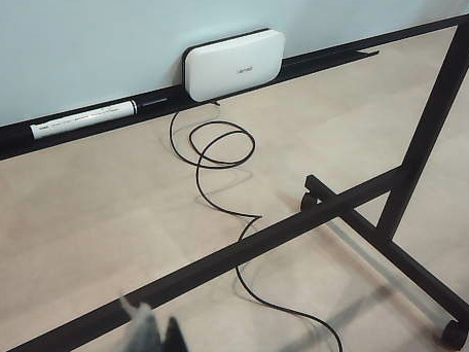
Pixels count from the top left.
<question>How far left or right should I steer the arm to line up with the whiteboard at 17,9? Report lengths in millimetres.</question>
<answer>left by 151 millimetres</answer>
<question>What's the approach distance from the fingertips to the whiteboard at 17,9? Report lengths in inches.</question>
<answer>approx. 13.2 inches</answer>
